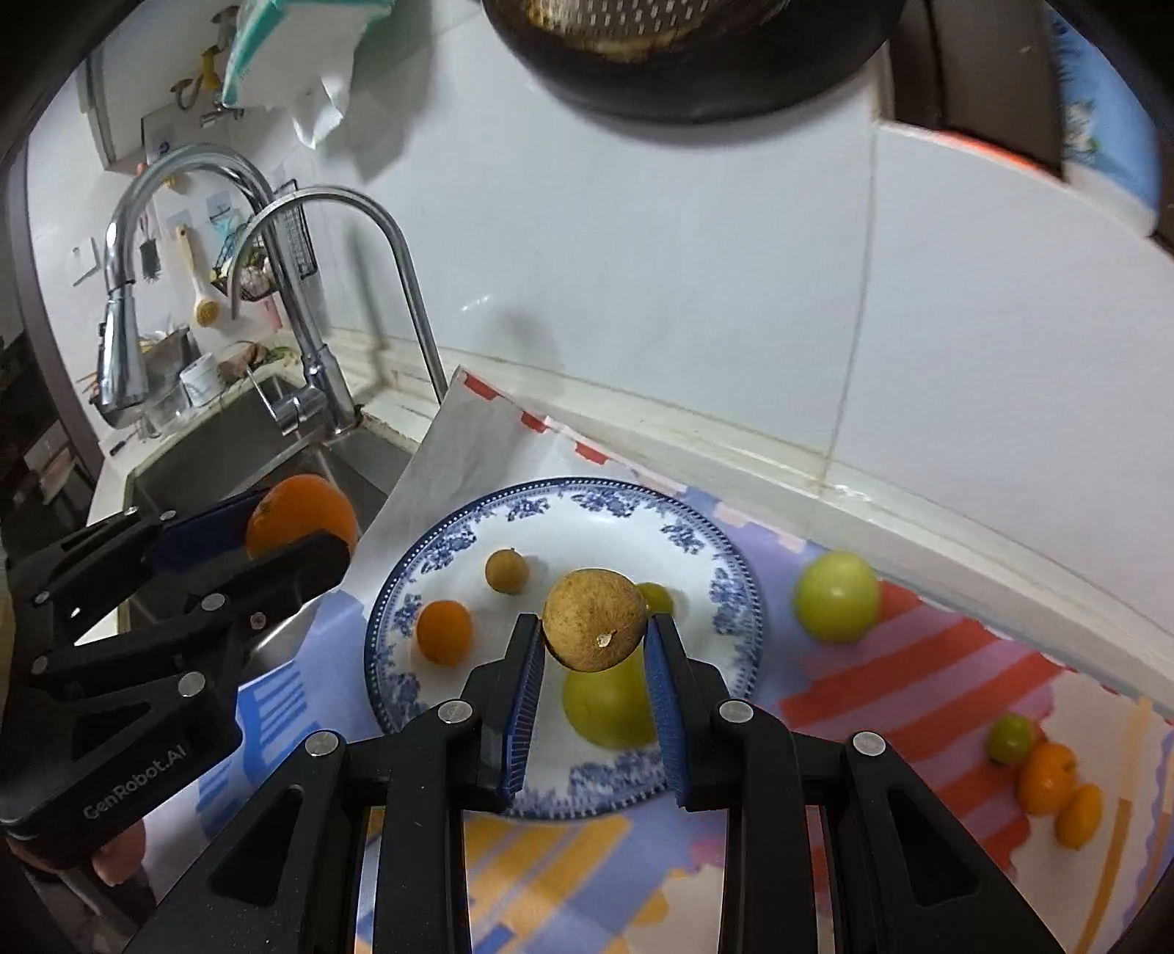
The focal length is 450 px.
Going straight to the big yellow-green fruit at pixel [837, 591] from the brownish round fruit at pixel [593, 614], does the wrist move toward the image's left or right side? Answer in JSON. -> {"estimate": "right"}
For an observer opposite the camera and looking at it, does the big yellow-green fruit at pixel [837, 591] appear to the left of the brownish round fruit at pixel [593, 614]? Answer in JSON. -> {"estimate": "yes"}
